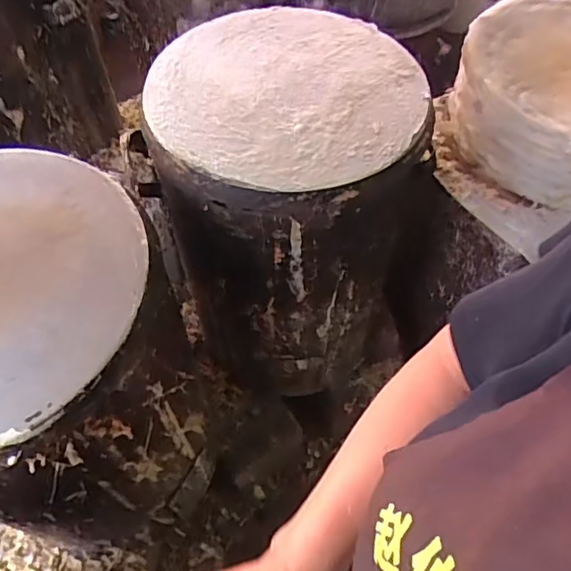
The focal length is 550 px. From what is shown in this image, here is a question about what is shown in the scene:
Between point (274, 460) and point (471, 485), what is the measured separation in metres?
1.101

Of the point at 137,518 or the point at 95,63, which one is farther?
the point at 95,63

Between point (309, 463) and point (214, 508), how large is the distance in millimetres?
242

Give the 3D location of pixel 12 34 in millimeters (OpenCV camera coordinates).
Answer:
(-521, -479, 1031)

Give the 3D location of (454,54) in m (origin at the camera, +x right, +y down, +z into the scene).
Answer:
(0.528, -0.724, 1.700)

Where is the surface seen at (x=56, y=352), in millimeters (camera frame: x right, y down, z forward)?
(-226, 66, 543)

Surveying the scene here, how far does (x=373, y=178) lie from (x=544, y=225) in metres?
0.381

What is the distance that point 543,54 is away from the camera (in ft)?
2.769

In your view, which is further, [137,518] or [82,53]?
[82,53]

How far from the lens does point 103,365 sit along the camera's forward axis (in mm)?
542

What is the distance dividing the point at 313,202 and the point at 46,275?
0.305 metres

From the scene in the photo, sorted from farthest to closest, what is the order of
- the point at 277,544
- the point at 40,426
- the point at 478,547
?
the point at 40,426, the point at 277,544, the point at 478,547

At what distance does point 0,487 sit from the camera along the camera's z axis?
564 millimetres

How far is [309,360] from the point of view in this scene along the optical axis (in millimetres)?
1005

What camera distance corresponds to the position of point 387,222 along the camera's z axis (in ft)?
2.578

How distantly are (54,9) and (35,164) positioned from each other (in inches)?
21.63

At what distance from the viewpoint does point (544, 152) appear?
790 millimetres

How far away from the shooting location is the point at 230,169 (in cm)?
65.2

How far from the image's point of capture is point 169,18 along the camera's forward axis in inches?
43.53

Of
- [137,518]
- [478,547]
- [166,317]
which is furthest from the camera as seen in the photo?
[137,518]

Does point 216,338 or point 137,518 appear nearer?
point 137,518

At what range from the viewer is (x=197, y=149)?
2.190ft

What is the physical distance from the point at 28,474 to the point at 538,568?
499 millimetres
